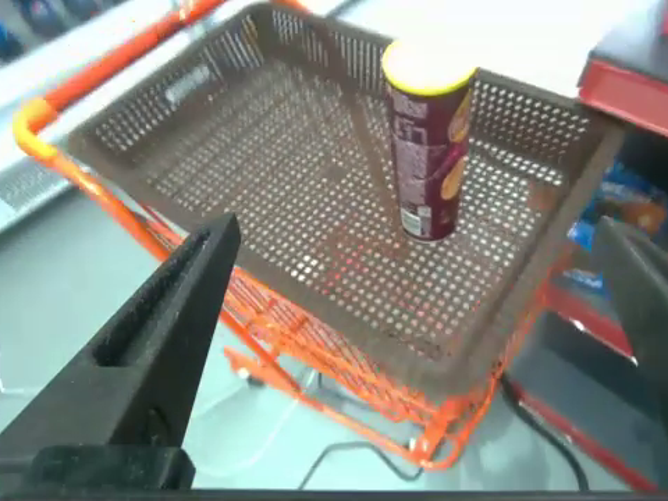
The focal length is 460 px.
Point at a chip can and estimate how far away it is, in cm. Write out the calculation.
Pixel: (430, 139)
Endpoints: (391, 138), (467, 146)
Apparent span = sqrt((467 - 391)^2 + (146 - 138)^2) = 76 px
True span: about 6.4 cm
Depth = focal length * true span / apparent span = 460 * 6.4 / 76 = 38.7 cm
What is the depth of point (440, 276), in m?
0.473
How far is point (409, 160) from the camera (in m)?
0.390
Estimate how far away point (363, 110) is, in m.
0.598
